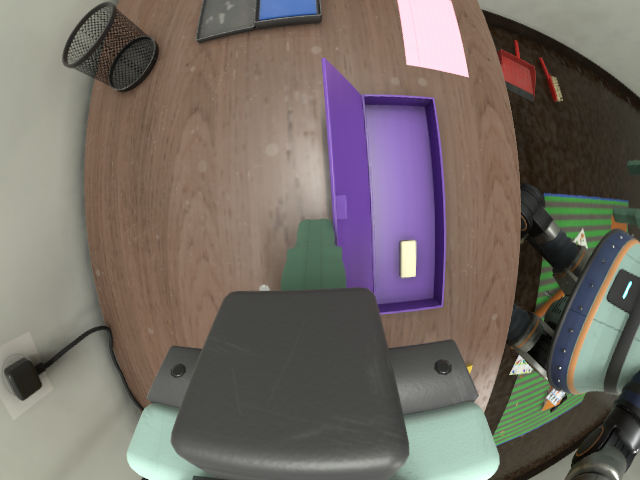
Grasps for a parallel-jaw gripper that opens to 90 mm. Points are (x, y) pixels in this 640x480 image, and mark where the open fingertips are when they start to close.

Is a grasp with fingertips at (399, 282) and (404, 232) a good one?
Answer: Yes

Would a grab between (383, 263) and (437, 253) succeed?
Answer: No

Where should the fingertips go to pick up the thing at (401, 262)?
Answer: [[386, 258], [423, 257]]

